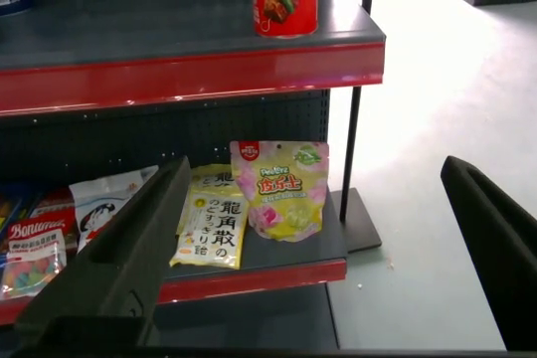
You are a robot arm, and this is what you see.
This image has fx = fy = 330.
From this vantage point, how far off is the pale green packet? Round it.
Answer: 59 centimeters
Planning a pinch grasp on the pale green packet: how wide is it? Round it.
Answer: 15 centimeters
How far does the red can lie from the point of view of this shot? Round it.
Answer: 30 centimeters
